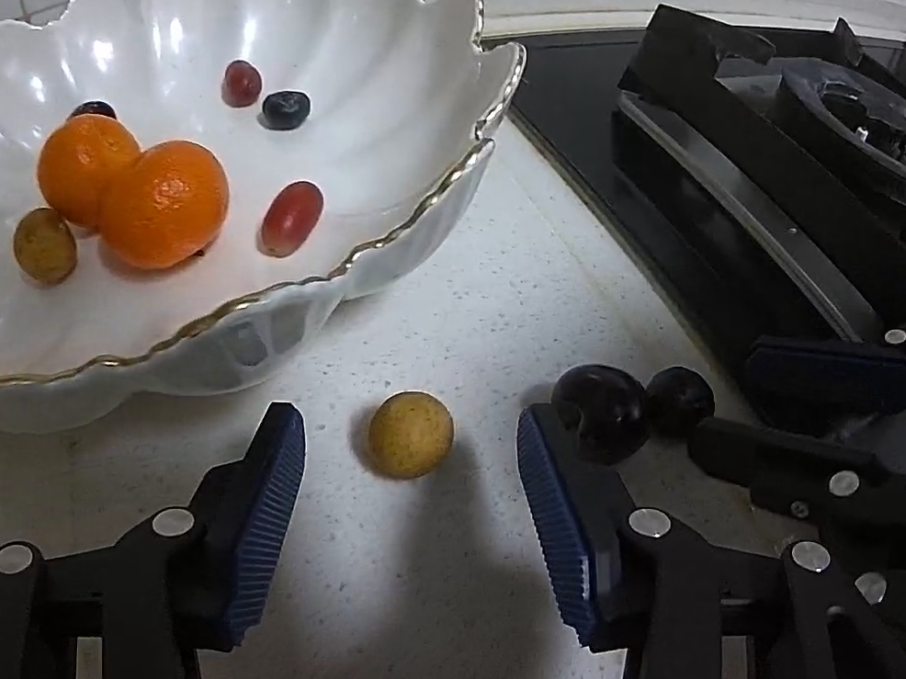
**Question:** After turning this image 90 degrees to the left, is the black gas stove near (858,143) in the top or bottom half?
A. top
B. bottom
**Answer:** A

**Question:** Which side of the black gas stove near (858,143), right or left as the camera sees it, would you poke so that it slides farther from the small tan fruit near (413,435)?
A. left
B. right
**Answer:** A

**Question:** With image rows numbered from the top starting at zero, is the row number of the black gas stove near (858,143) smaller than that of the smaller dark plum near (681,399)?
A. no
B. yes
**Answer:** B

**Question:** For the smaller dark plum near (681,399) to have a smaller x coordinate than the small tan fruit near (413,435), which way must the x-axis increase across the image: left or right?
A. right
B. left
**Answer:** B

